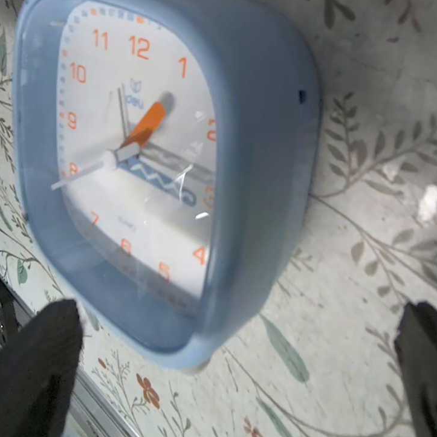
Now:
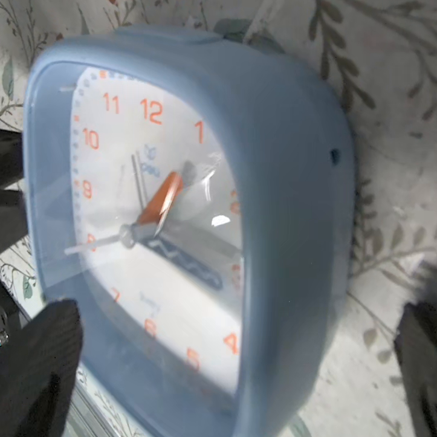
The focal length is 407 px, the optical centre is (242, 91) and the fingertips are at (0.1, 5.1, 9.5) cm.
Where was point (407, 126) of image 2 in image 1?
[384, 33]
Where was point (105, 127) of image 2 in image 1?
[93, 62]
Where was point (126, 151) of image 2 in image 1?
[113, 85]
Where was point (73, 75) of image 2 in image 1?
[64, 10]
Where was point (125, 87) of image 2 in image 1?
[115, 24]
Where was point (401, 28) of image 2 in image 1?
out of view
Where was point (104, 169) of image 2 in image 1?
[90, 102]
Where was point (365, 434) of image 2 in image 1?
[356, 352]
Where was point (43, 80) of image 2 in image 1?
[34, 14]
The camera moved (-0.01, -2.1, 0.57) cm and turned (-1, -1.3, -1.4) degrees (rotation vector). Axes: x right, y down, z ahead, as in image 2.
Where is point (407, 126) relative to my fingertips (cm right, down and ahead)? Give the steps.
Match in image 1: (384, 33)
Lens distortion: small
Without the rotation = (384, 33) rotated by (1, 1.3, 1.4) degrees = (396, 29)
Shift in y = 29 - 126 = -97 px
Pixels from centre = 29 - 91 = -62 px
Depth = (focal length × move down - pixels from centre × move ahead) / shift = (407 × (-2.1) - (-62) × 0.57) / (-97) = (-854.7 - (-35.34)) / (-97) = -819.36 / (-97) = 8.4 cm
Right of the camera = (x - centre x) × depth / focal length = (407 - 242) × 8.4 / 407 = 3.4 cm
Down from the camera = (y - centre y) × depth / focal length = (126 - 91) × 8.4 / 407 = 0.7 cm
From the fingertips = (right, down, depth) - fingertips = (3.4, 0.7, 8.4) - (0.1, 5.1, 9.5) = (3.3, -4.4, -1.1) cm
Would the fingertips close on that exact spot? no
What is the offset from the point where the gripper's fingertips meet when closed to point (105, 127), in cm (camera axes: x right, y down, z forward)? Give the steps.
Match in image 1: (93, 62)
Lens distortion: small
Without the rotation = (93, 62) rotated by (1, 1.3, 1.4) degrees = (104, 52)
Shift in y = 52 - 127 = -75 px
Pixels from centre = 52 - 91 = -39 px
Depth = (focal length × move down - pixels from centre × move ahead) / shift = (407 × (-2.1) - (-39) × 0.57) / (-75) = (-854.7 - (-22.23)) / (-75) = -832.47 / (-75) = 11.1 cm
Right of the camera = (x - centre x) × depth / focal length = (105 - 242) × 11.1 / 407 = -3.7 cm
Down from the camera = (y - centre y) × depth / focal length = (127 - 91) × 11.1 / 407 = 1.0 cm
From the fingertips = (right, down, depth) - fingertips = (-3.7, 1.0, 11.1) - (0.1, 5.1, 9.5) = (-3.8, -4.1, 1.6) cm
Would the fingertips close on that exact spot? no
